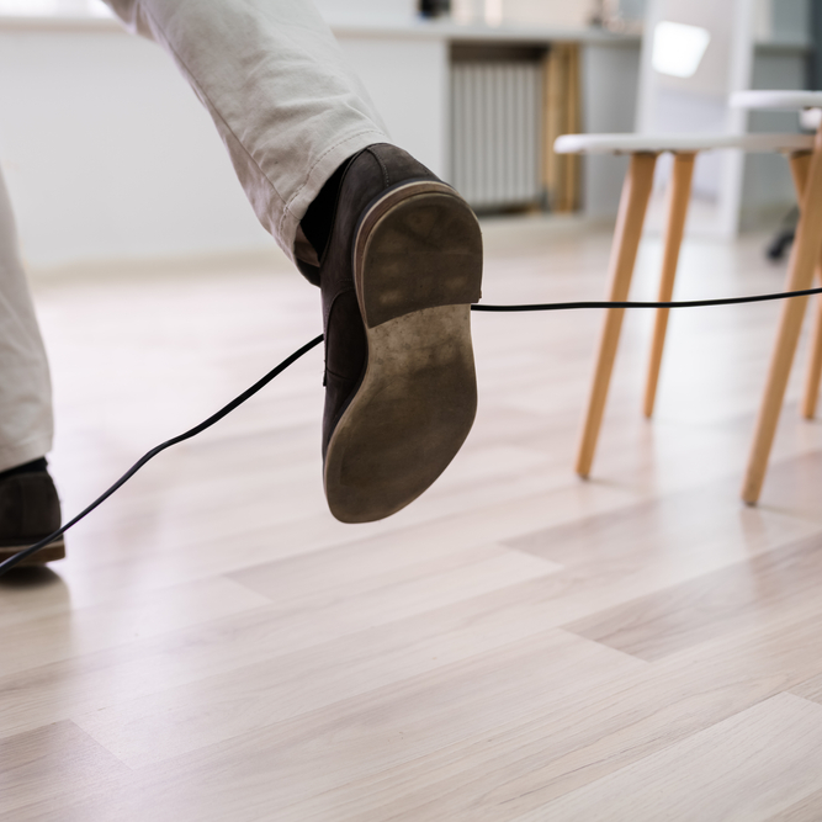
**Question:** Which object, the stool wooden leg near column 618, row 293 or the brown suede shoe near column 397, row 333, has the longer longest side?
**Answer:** the stool wooden leg

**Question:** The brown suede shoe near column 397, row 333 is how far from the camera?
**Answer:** ~1.3 m

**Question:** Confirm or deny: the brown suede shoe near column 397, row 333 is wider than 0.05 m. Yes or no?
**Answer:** yes

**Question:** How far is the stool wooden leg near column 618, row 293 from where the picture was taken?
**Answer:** ~1.8 m

